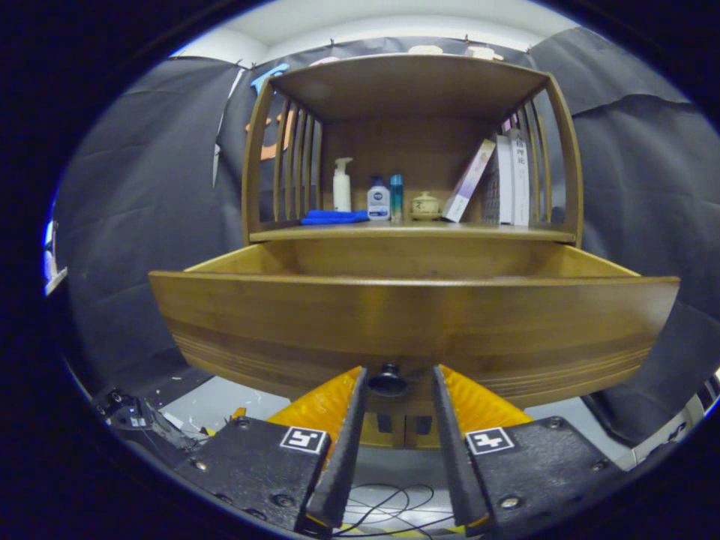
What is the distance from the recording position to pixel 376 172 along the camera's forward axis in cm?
63.6

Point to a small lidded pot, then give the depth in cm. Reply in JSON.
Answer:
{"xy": [426, 205], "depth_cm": 55.5}

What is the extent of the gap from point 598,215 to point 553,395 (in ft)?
2.88

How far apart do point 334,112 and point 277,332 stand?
0.66 m

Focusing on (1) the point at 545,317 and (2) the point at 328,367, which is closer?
(1) the point at 545,317

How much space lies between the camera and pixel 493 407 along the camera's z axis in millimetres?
79

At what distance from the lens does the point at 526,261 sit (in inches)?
14.28

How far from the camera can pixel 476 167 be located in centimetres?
42.9

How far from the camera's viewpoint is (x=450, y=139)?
0.55 metres

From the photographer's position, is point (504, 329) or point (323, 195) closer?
point (504, 329)

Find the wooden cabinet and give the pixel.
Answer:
(410, 89)

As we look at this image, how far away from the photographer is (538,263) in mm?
336

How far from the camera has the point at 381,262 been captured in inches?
17.02

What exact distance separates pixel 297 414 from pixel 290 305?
0.302 ft

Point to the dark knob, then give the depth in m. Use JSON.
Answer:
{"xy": [388, 379], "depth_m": 0.145}

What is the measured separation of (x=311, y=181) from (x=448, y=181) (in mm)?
395

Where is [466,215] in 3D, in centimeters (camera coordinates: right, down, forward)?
(28.1, -17.0, 58.7)

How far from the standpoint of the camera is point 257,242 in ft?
1.29

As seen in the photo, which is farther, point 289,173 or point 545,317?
point 289,173

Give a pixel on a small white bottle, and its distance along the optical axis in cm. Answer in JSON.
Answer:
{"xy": [378, 200], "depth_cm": 61.5}

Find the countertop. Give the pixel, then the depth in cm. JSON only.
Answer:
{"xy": [410, 233], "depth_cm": 33.2}

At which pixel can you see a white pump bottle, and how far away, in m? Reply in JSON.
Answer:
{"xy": [342, 185], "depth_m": 0.596}

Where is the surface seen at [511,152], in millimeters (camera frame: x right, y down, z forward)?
(316, -303, 391)
